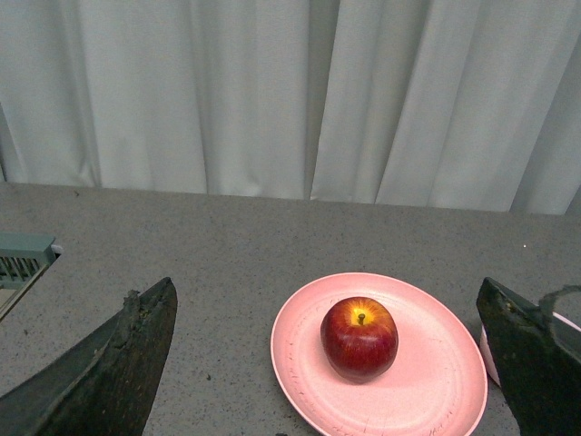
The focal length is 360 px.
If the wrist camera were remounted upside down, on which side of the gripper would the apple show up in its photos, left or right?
left
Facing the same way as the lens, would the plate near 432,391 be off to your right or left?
right
